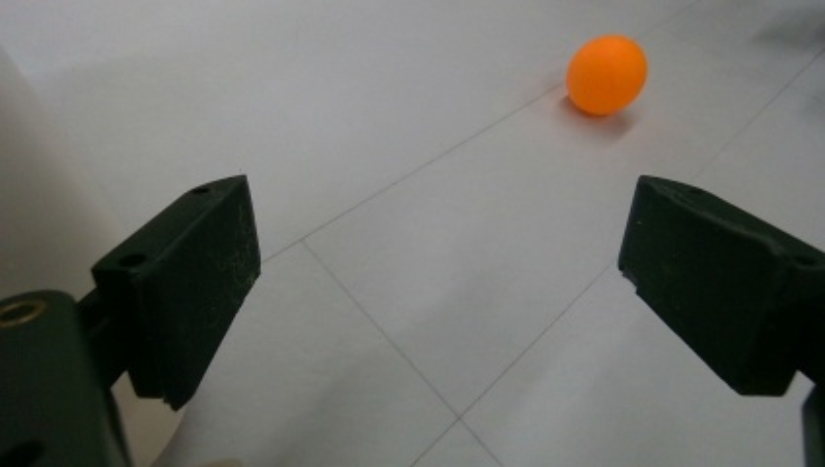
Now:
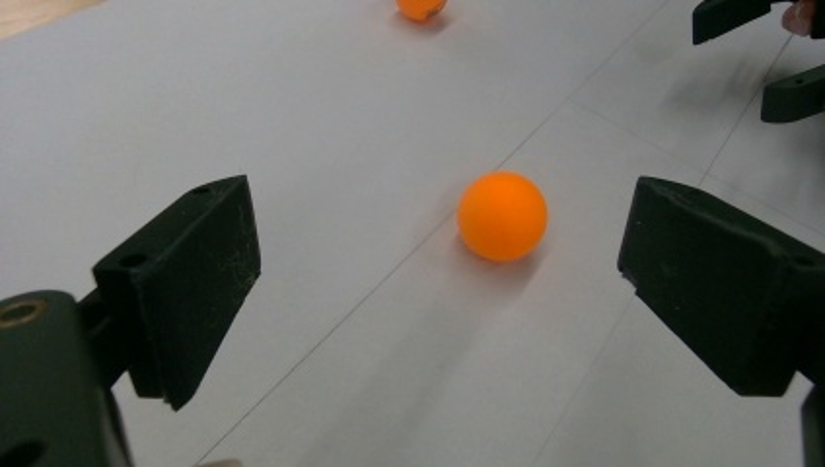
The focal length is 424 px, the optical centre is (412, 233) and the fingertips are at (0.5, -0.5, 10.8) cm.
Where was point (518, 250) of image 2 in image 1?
[621, 95]
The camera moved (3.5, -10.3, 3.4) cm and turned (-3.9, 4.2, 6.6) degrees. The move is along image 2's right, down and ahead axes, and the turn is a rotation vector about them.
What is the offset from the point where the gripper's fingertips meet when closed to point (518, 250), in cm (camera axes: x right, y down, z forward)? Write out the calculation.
In image 1: (621, 95)
Lens distortion: small
Corrected for the turn = (621, 95) rotated by (3.9, -4.2, -6.6) degrees = (570, 46)
Disparity in y = 46 - 250 = -204 px
Pixels from centre = 46 - 233 = -187 px
Depth = (focal length * move down - pixels from centre * move ahead) / disparity = (424 * (-10.3) - (-187) * 3.4) / (-204) = (-4367.2 - (-635.8)) / (-204) = -3731.4 / (-204) = 18.3 cm
Right of the camera = (x - centre x) * depth / focal length = (518 - 412) * 18.3 / 424 = 4.6 cm
Down from the camera = (y - centre y) * depth / focal length = (250 - 233) * 18.3 / 424 = 0.7 cm
From the fingertips = (right, down, depth) - fingertips = (4.6, 0.7, 18.3) - (0.5, -0.5, 10.8) = (4.1, 1.2, 7.5) cm
Would the fingertips close on that exact spot? no
